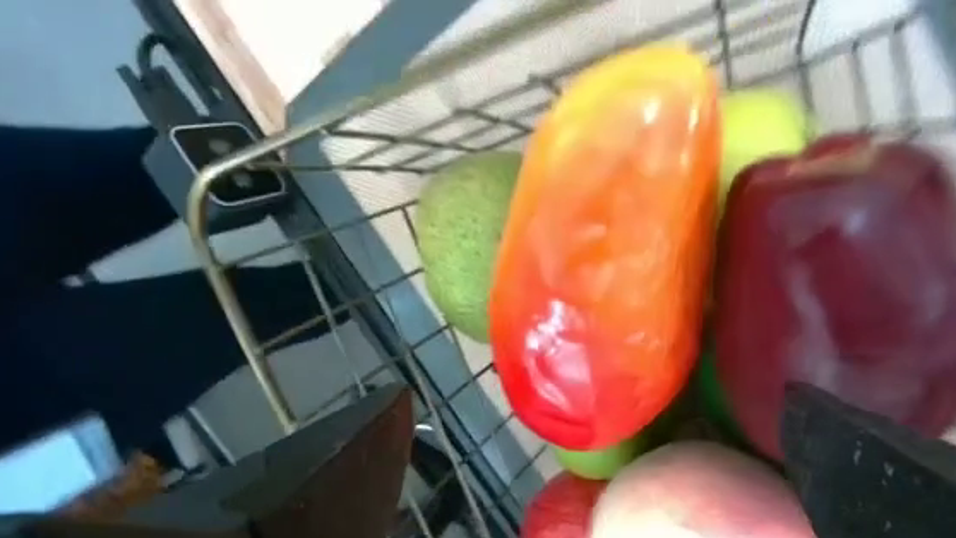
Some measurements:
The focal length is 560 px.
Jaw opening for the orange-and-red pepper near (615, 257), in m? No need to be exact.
It measures about 0.05 meters.

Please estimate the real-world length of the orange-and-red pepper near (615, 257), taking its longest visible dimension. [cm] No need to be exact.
I'd say 11 centimeters.

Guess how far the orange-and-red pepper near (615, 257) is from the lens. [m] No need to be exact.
The camera is 0.13 meters from the orange-and-red pepper near (615, 257).

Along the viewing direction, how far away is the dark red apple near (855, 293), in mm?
About 118 millimeters from the camera.

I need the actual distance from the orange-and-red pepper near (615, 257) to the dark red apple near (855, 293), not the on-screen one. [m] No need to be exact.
My estimate is 0.05 meters.

